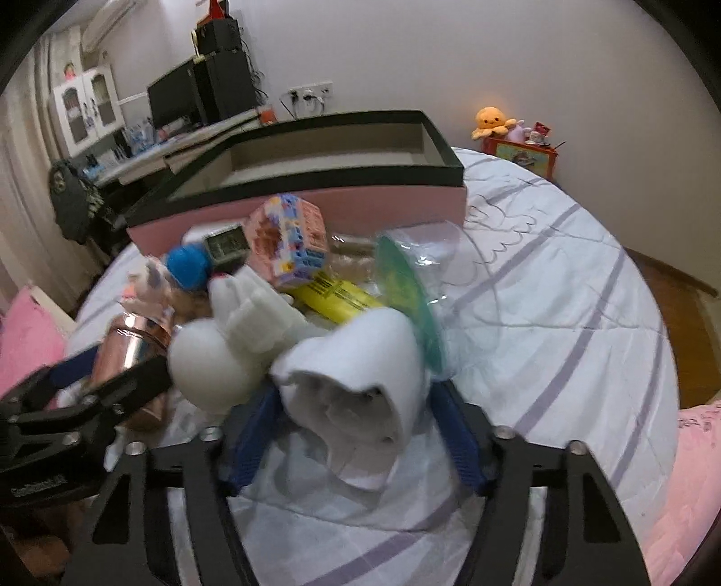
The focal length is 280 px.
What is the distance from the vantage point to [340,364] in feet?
0.28

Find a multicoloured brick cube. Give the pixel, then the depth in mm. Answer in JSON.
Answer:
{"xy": [288, 239], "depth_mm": 125}

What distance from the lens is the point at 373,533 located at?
0.252ft

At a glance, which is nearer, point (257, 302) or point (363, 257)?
point (257, 302)

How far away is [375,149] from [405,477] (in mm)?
358

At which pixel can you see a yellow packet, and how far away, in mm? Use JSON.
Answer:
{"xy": [338, 298], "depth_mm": 145}

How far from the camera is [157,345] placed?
0.12m

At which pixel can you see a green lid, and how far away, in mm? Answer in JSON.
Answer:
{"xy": [405, 289], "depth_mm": 107}

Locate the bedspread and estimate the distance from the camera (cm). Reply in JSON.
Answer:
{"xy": [563, 316], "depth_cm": 12.7}

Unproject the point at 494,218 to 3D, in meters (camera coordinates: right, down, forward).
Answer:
(0.113, -0.074, 0.197)

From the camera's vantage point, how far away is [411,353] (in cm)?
9.9

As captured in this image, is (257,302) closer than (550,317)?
Yes

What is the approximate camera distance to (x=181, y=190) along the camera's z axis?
0.25m

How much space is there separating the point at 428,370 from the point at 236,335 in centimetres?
7.6

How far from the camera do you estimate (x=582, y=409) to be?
0.09 m

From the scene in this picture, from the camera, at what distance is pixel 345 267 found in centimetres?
15.7

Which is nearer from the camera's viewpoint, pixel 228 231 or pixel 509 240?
pixel 228 231

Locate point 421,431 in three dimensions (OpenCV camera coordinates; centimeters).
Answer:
(2.7, 4.9, 10.3)

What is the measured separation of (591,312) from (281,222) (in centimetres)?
18.6

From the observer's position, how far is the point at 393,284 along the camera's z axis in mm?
118

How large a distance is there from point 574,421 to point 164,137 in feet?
7.42
